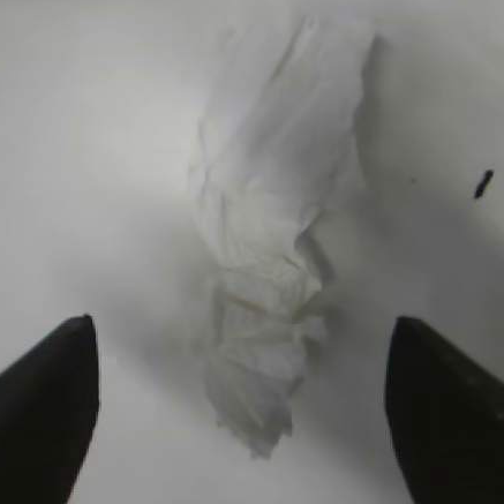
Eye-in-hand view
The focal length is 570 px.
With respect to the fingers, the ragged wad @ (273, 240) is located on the right.
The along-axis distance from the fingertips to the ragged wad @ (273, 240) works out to six centimetres.
